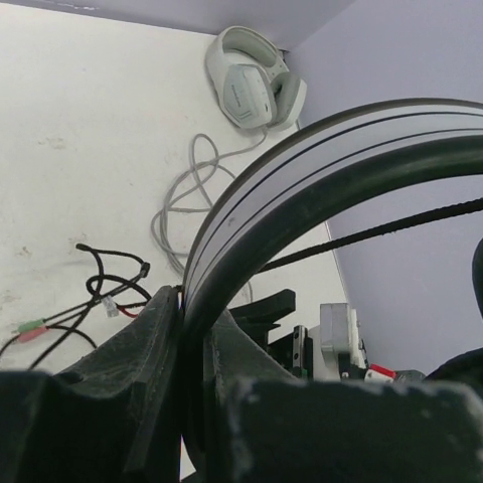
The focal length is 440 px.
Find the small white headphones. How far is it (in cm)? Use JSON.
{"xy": [259, 91], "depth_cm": 72.9}
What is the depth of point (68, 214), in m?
0.59
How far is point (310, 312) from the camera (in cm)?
81.4
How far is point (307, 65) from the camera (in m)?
0.94
